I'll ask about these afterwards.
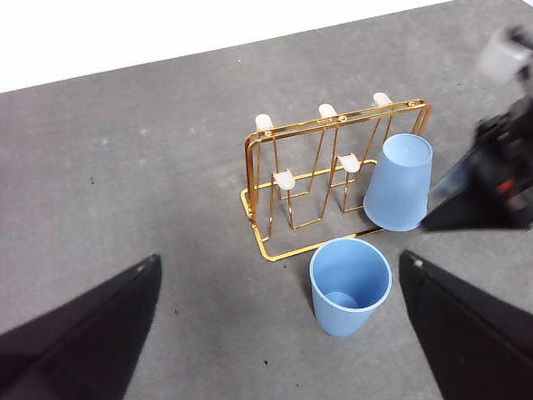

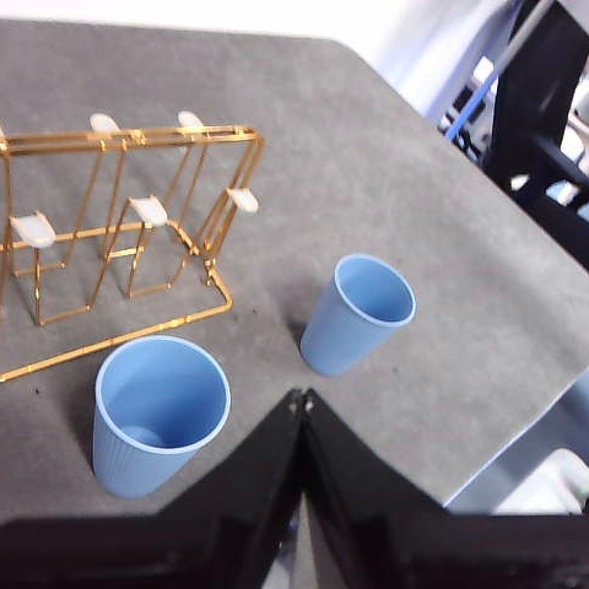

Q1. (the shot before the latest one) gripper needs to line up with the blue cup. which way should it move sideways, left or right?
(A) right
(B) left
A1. A

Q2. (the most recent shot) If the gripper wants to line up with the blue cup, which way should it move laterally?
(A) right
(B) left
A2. B

